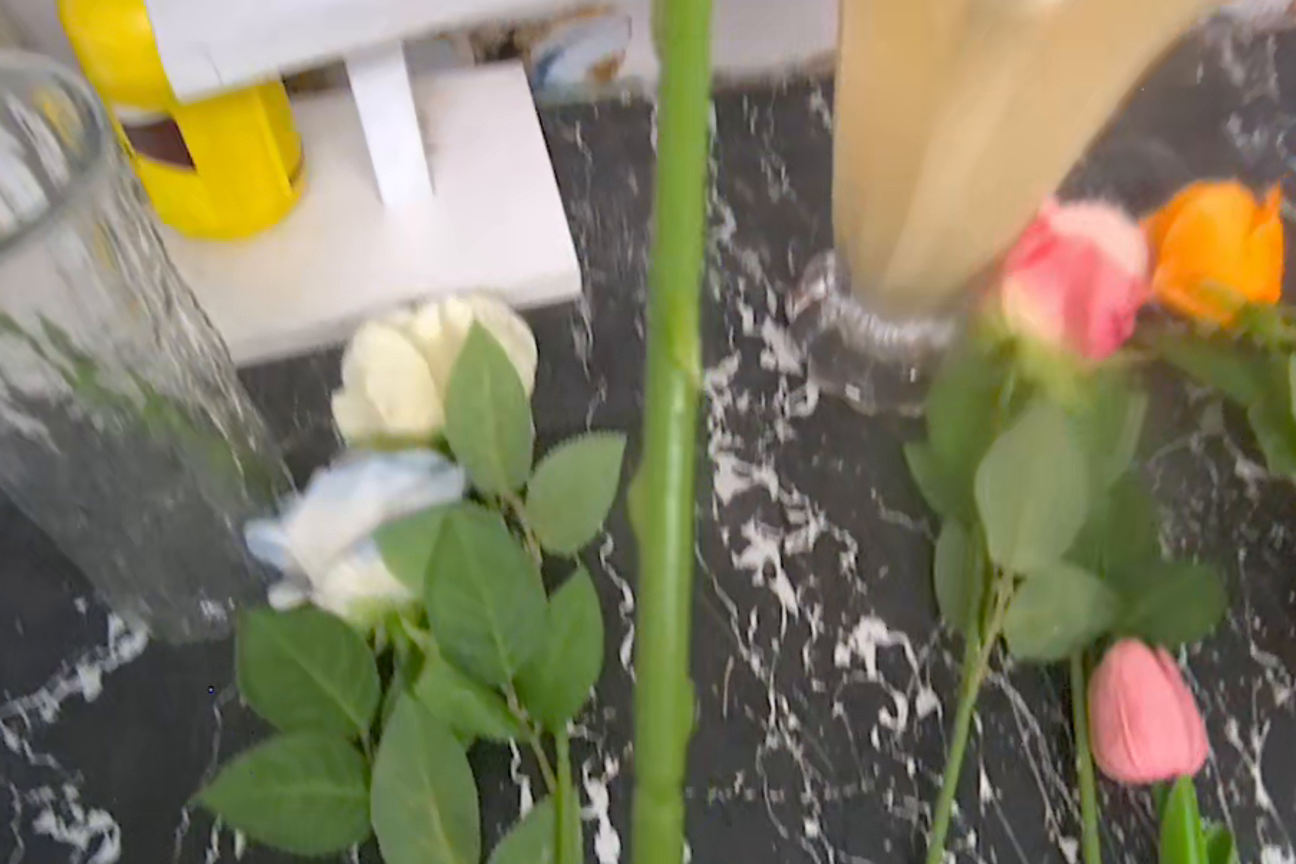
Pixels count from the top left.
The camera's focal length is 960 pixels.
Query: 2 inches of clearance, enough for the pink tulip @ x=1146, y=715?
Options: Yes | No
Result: Yes
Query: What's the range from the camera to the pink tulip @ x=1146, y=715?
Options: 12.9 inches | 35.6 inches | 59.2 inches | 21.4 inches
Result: 12.9 inches
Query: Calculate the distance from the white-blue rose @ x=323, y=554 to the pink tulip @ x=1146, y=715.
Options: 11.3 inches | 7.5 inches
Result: 11.3 inches
